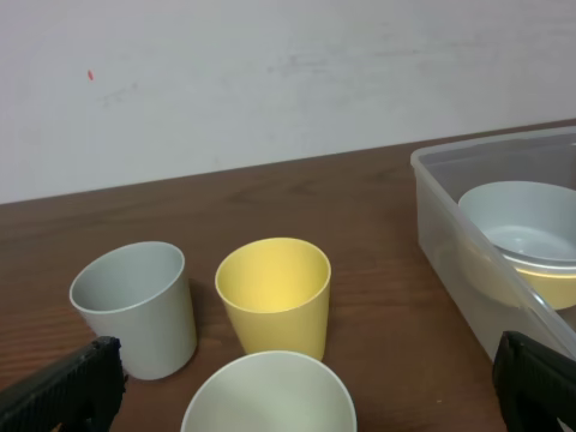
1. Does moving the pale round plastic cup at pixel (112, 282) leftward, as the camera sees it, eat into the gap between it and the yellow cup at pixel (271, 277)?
no
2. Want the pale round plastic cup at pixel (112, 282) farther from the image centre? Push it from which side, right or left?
right
